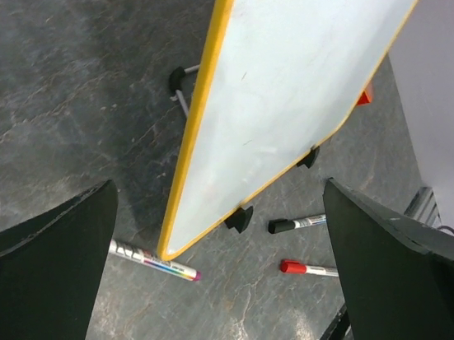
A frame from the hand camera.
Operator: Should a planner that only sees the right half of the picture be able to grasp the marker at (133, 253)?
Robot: no
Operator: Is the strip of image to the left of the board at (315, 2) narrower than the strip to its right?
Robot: no
